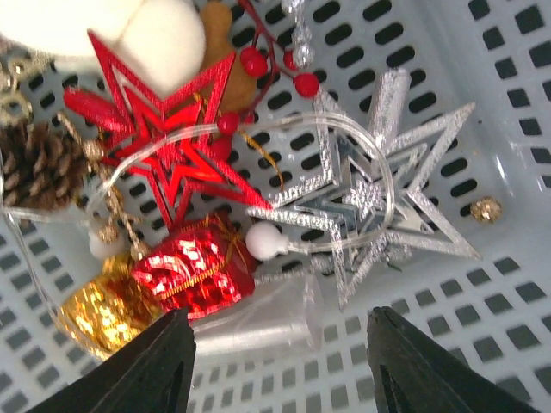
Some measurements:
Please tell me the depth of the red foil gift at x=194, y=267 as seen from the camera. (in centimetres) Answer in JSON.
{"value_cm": 14}
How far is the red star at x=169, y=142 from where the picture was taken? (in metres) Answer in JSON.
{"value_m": 0.14}
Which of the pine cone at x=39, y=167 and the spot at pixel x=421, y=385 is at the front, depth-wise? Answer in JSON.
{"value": "spot at pixel x=421, y=385"}
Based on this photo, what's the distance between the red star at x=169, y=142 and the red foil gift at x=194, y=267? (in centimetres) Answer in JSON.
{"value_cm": 5}
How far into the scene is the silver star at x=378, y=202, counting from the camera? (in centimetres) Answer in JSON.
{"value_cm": 15}
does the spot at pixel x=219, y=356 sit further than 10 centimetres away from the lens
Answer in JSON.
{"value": true}
